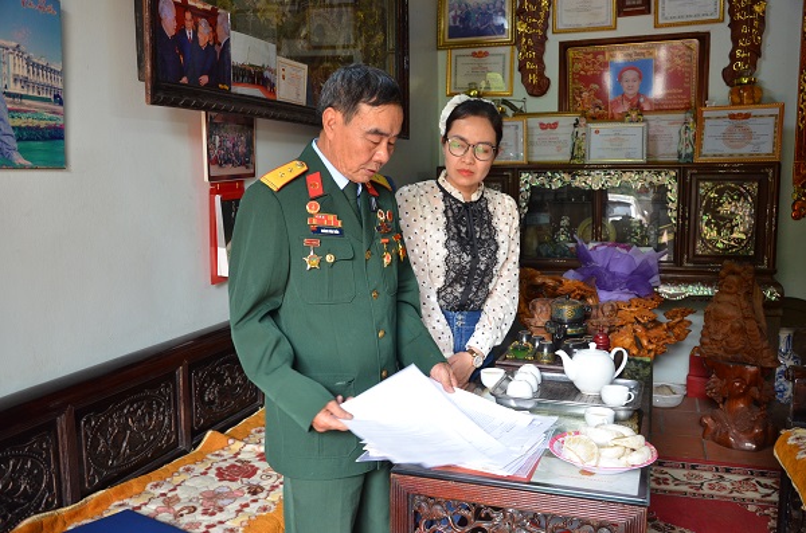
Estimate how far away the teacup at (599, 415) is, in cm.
159.2
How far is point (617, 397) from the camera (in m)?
1.667
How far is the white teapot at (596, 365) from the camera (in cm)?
178.9
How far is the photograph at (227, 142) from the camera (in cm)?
247.1
